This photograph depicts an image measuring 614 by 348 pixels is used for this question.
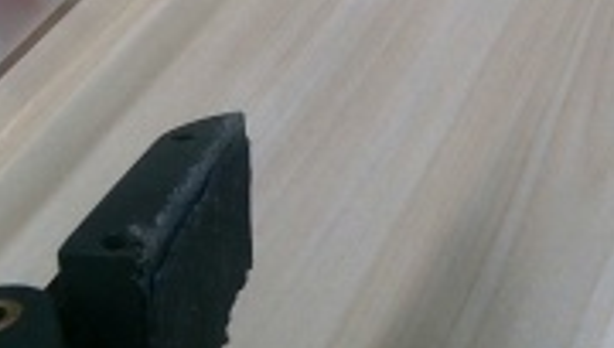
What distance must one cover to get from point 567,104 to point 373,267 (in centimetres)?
6.7

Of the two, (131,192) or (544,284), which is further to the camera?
(544,284)

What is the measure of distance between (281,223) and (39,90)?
0.07 meters

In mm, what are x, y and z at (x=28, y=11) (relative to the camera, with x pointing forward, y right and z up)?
(179, -63, 38)

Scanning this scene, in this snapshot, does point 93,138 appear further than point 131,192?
Yes

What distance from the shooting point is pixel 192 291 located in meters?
0.08

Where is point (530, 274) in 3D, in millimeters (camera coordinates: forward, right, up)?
(164, 51, -23)

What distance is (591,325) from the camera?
0.16 m

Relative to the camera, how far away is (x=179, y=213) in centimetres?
7.9

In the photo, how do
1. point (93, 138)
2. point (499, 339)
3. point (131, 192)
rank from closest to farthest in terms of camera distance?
point (131, 192)
point (499, 339)
point (93, 138)

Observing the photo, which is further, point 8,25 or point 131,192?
point 8,25

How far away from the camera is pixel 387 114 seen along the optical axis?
0.18 meters

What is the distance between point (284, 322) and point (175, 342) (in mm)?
85

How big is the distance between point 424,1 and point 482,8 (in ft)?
0.05

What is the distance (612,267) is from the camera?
16.4 centimetres

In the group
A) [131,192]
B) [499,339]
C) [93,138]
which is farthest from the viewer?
[93,138]

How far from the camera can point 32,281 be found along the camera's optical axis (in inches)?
6.51

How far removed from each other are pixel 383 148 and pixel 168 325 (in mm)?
109

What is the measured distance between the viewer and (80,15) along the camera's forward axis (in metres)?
0.20

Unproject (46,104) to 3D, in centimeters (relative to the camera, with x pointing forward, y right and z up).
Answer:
(18.4, -6.1, 1.7)

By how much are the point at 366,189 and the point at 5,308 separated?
10.9 centimetres

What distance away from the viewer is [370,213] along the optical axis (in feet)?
0.56

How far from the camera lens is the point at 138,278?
0.234ft
